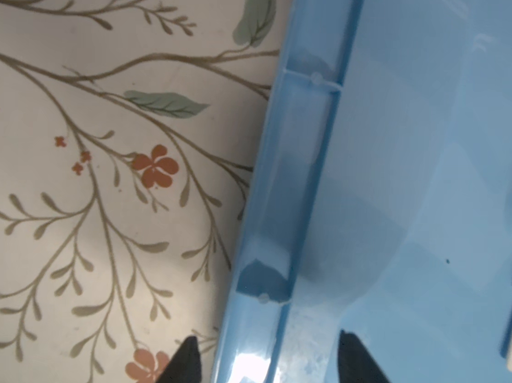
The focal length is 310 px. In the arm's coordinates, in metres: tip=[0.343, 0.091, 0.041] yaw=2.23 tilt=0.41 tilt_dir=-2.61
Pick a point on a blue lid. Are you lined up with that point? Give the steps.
Blue lid: pixel (483, 167)
Where the gripper would land: (262, 315)
Offset right in the picture ≈ 0.083 m
Offset up in the picture ≈ 0.053 m
Picture right, in the arm's axes = (cos(yaw), sin(yaw)) = (cos(2.23), sin(2.23)) = (-0.612, 0.790)
Picture up, in the arm's axes = (-sin(yaw), cos(yaw)) = (-0.790, -0.612)
Move = offset right × picture right + offset up × picture up = 0.083 × (-0.612, 0.790) + 0.053 × (-0.790, -0.612) = (-0.093, 0.033) m
Goal = tip + move = (0.343, 0.091) + (-0.093, 0.033) = (0.250, 0.124) m
Distance to move = √((-0.093)² + 0.033²) = 0.099 m
Lined up (within 0.02 m)? 0.099 ≥ 0.02, so no
